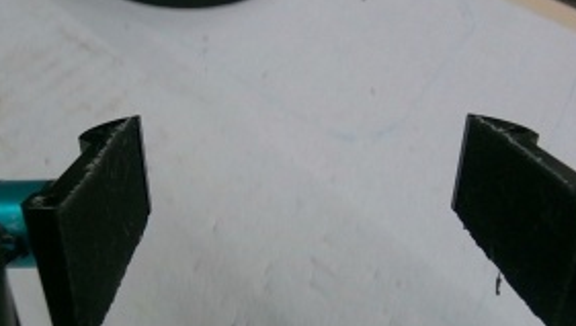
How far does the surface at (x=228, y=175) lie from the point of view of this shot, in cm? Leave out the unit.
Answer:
20.3
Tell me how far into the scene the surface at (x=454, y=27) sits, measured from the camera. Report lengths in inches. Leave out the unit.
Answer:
11.8
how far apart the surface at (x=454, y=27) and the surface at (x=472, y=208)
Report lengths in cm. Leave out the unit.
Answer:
22.7
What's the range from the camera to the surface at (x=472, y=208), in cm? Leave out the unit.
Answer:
10.8
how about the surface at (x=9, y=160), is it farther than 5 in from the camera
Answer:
yes
